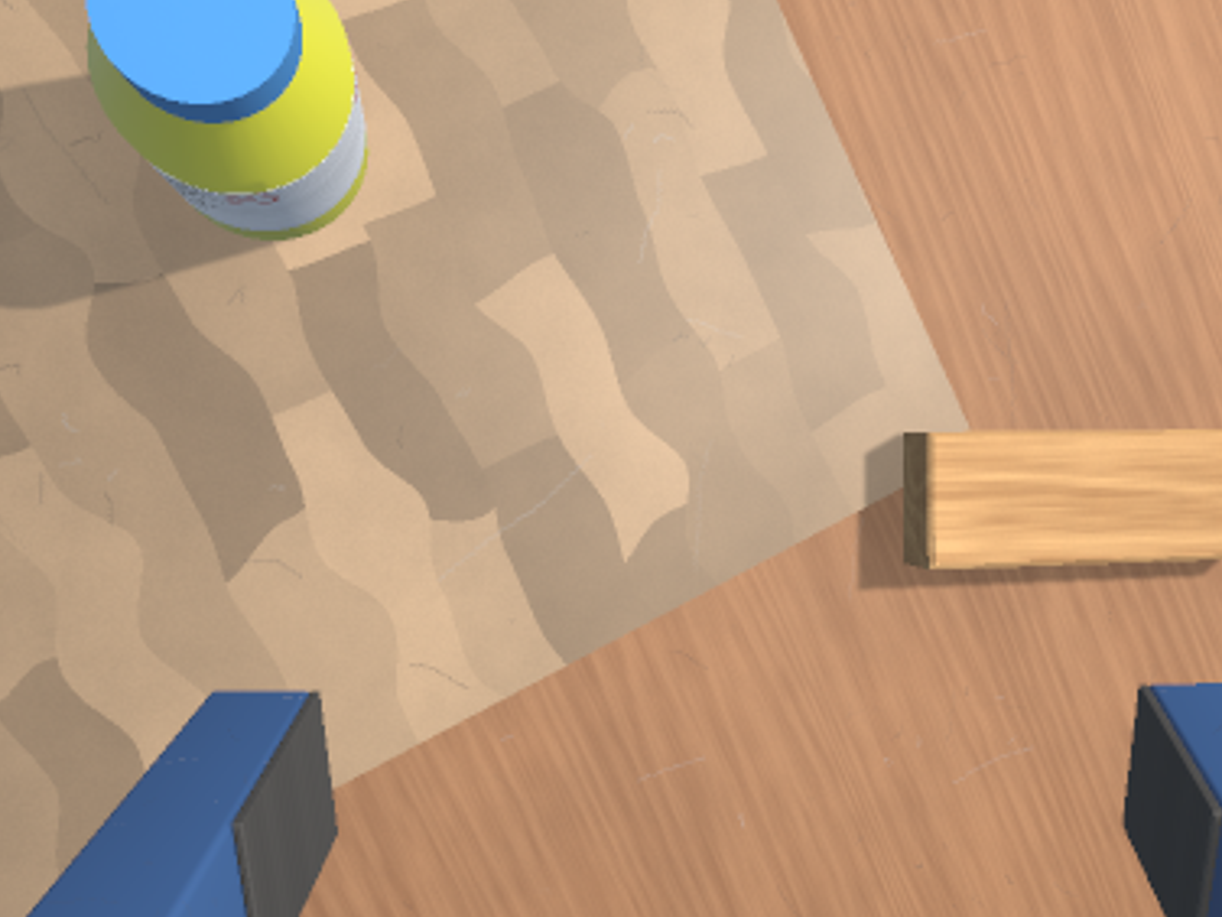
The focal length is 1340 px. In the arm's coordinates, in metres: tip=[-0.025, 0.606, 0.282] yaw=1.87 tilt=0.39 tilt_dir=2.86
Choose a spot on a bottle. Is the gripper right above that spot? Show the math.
Bottle: pixel (225, 73)
Going straight down, the gripper lands at: (550, 567)
Error right in the image: about -0.058 m
Error up in the image: about 0.088 m
Image right, in the arm's axes = (cos(yaw), sin(yaw)) = (cos(1.87), sin(1.87)) = (-0.295, 0.956)
Image up, in the arm's axes = (-sin(yaw), cos(yaw)) = (-0.956, -0.295)
Move = error right * image right + error up * image up = -0.058 * (-0.295, 0.956) + 0.088 * (-0.956, -0.295) = (-0.067, -0.081) m
Goal = tip + move = (-0.025, 0.606) + (-0.067, -0.081) = (-0.092, 0.525) m
Length of the move = sqrt((-0.067)^2 + (-0.081)^2) = 0.105 m
Lined up (within 0.02 m)? 0.105 >= 0.02, so no
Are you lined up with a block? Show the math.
Block: pixel (1087, 495)
Going straight down, the gripper lands at: (550, 567)
Error right in the image: about 0.132 m
Error up in the image: about 0.016 m
Image right, in the arm's axes = (cos(yaw), sin(yaw)) = (cos(1.87), sin(1.87)) = (-0.295, 0.956)
Image up, in the arm's axes = (-sin(yaw), cos(yaw)) = (-0.956, -0.295)
Move = error right * image right + error up * image up = 0.132 * (-0.295, 0.956) + 0.016 * (-0.956, -0.295) = (-0.054, 0.121) m
Goal = tip + move = (-0.025, 0.606) + (-0.054, 0.121) = (-0.079, 0.727) m
Length of the move = sqrt((-0.054)^2 + 0.121^2) = 0.133 m
Lined up (within 0.02 m)? 0.133 >= 0.02, so no
